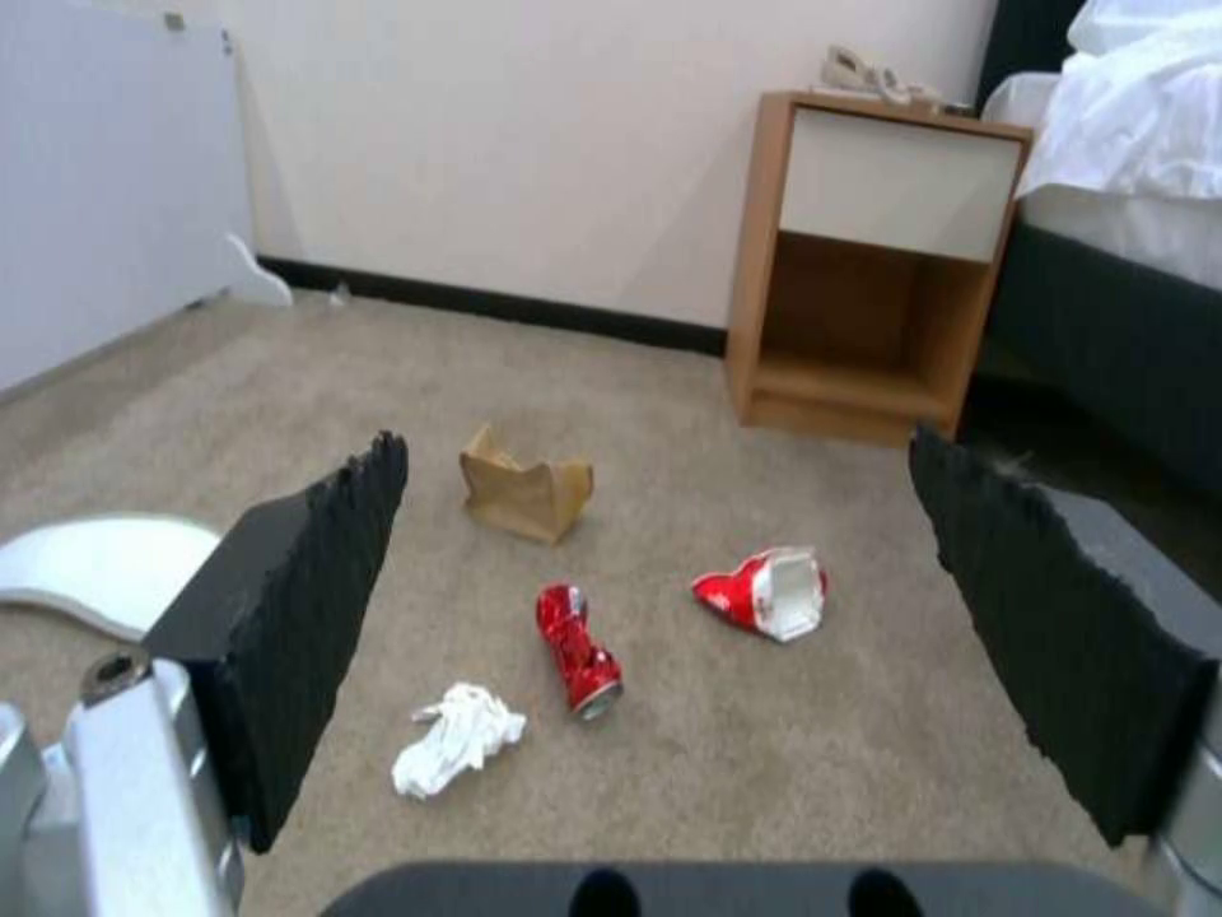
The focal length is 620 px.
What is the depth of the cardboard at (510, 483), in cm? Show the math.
Real size: about 16.4 cm
Endpoints: (459, 464), (581, 510)
Size in the image = sqrt((581 - 459)^2 + (510 - 464)^2) = 130 px
Depth = focal length * real size / size in the image = 620 * 16.4 / 130 = 78.2 cm
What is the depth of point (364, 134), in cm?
139.2
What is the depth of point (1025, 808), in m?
0.591
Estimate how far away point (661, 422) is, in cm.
116.0
